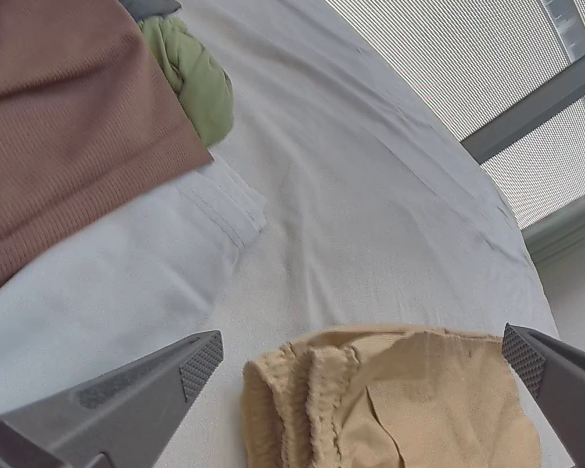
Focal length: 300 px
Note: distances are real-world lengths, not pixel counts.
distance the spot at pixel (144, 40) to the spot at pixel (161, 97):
44 millimetres
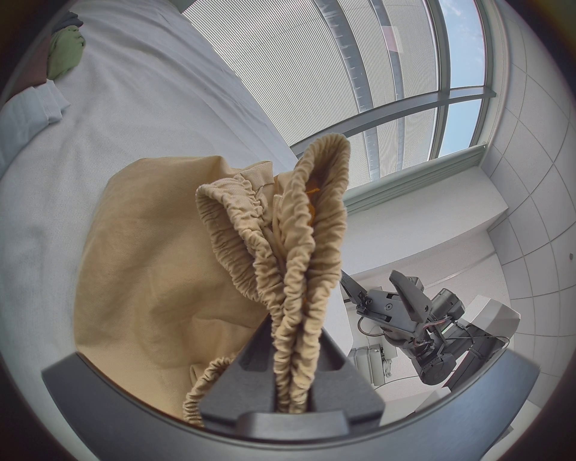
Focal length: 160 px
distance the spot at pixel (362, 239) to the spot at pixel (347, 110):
1426 millimetres
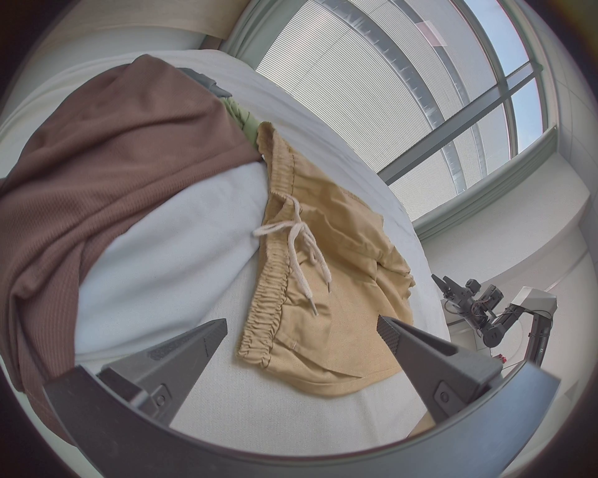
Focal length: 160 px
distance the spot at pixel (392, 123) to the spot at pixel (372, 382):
1530 millimetres
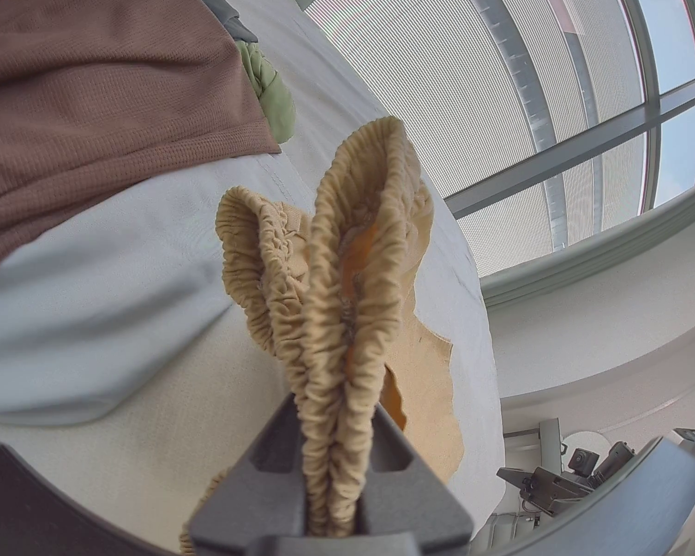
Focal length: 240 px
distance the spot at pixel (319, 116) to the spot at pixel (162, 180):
321 millimetres
